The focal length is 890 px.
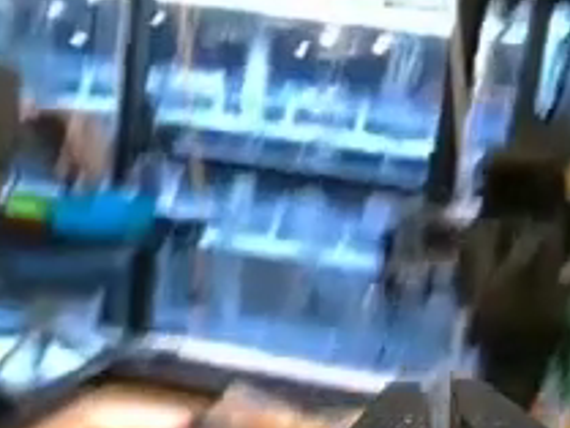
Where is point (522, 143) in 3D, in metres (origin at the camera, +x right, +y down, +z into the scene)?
(0.172, -0.051, 0.629)

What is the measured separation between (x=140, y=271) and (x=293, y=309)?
1266 millimetres

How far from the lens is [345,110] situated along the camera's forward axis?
3.569 metres

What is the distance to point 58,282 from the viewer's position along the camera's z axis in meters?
3.158

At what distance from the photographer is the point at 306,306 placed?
3.612 m

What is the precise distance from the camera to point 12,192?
229.6cm

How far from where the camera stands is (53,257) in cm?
307.6

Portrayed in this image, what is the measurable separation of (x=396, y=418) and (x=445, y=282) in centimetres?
53.6

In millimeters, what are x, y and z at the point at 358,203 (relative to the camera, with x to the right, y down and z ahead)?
(304, -41, 3564)

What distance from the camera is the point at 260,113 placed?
3.622 meters

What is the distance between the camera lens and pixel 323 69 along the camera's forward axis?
3578mm

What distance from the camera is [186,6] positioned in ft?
11.968

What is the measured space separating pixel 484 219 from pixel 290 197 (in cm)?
299.9

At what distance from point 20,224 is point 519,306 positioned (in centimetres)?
176.6

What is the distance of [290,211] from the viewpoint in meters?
3.609

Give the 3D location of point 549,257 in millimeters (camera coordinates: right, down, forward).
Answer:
(175, 29, 572)
